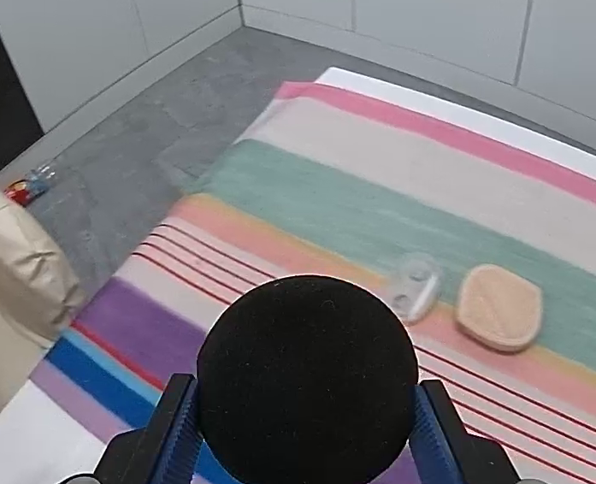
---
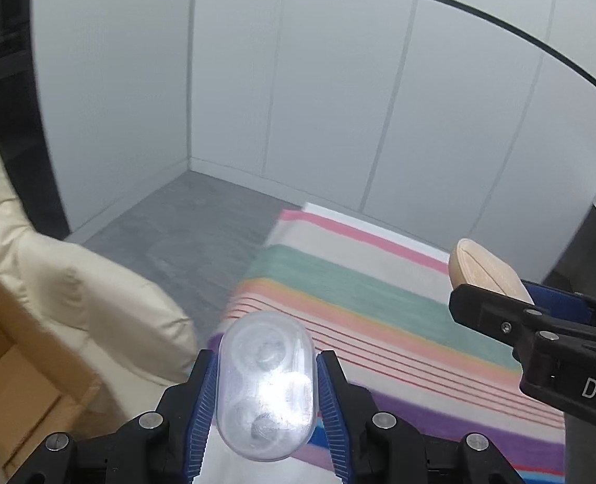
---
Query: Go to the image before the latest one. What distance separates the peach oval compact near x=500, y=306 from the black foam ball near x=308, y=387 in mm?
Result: Taking depth into account, the peach oval compact near x=500, y=306 and the black foam ball near x=308, y=387 are 275 millimeters apart.
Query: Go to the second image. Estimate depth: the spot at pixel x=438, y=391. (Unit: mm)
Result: The depth of the spot at pixel x=438, y=391 is 353 millimeters.
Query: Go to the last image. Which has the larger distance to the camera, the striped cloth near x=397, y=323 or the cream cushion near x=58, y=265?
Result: Out of the striped cloth near x=397, y=323 and the cream cushion near x=58, y=265, the one further from the camera is the striped cloth.
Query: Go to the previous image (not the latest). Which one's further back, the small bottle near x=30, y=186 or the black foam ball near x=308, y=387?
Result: Comparing the black foam ball near x=308, y=387 and the small bottle near x=30, y=186, the more distant object is the small bottle.
